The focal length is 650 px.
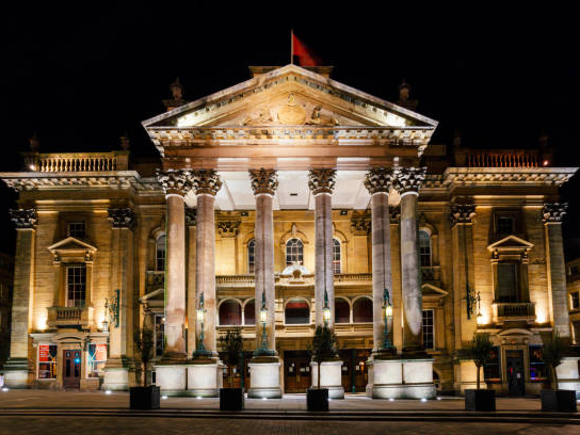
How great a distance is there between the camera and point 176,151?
3550cm

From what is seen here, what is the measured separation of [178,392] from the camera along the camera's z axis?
32.7 m

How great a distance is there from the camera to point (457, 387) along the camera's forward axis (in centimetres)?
3863

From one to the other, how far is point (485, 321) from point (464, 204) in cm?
732

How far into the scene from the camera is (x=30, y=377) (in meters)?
39.0

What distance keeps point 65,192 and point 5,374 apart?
37.8 ft

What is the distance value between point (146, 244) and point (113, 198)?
11.9 ft

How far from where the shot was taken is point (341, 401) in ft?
101

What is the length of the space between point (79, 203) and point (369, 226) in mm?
18892

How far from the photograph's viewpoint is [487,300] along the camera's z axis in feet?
131

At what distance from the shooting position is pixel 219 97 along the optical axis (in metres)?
34.9

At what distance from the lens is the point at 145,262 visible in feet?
136

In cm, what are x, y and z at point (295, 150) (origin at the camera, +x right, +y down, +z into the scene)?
(32, -365, 3550)

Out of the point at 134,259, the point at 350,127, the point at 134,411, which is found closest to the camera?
the point at 134,411

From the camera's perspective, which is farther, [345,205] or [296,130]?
[345,205]

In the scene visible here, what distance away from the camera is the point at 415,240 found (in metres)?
34.6

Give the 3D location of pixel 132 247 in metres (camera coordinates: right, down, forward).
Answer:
(-10.01, 1.93, 41.22)

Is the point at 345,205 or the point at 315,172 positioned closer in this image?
the point at 315,172

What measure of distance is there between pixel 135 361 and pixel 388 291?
53.2 ft

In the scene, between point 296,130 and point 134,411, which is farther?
point 296,130

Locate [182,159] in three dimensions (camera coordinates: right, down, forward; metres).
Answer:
(-5.86, -3.18, 35.44)

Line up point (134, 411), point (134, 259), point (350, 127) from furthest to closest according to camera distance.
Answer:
point (134, 259), point (350, 127), point (134, 411)

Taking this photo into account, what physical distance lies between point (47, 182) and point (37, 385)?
40.7 ft
